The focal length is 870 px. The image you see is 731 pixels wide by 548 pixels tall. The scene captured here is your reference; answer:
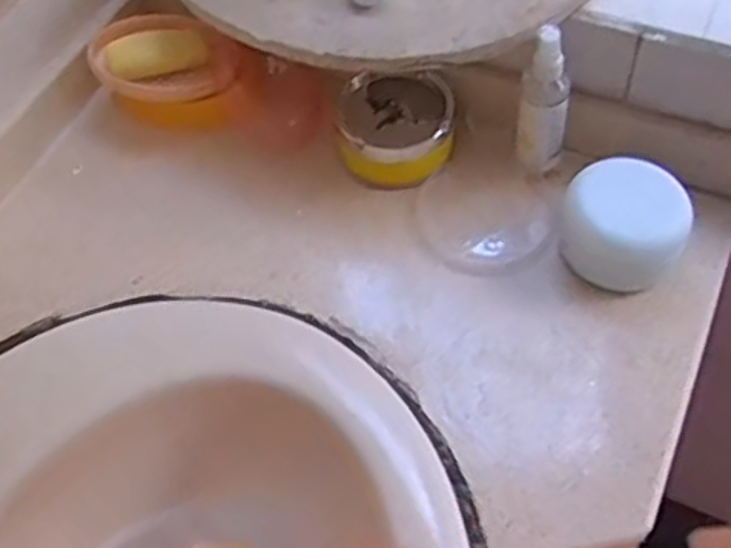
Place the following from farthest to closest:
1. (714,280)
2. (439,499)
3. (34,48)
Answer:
(34,48) → (714,280) → (439,499)

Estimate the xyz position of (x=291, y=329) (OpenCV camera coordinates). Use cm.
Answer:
(-5.8, 4.1, 67.7)

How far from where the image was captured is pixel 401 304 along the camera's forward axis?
686 millimetres

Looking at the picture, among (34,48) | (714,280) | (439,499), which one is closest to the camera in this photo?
(439,499)

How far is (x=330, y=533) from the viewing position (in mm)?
671

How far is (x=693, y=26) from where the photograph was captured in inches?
35.05

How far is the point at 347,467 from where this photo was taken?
2.141 ft

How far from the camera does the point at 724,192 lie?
0.707 meters

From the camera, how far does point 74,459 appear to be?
0.655m

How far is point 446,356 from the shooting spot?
2.162 feet

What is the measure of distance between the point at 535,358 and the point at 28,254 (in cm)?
42.4

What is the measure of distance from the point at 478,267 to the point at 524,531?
203mm

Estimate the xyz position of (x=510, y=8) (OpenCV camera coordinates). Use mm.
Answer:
(110, -204, 652)

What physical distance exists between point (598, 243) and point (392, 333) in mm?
171

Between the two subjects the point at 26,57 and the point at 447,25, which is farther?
the point at 26,57

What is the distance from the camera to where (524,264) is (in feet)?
2.268

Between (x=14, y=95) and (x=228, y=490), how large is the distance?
1.252 ft

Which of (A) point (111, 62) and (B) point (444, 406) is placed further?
(A) point (111, 62)

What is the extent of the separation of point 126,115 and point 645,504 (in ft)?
1.766

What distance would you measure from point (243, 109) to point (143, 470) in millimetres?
309

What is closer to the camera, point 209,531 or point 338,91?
point 209,531

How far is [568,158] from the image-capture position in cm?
75.5

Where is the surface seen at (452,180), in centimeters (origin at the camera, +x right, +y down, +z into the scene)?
(7.3, -8.1, 74.2)
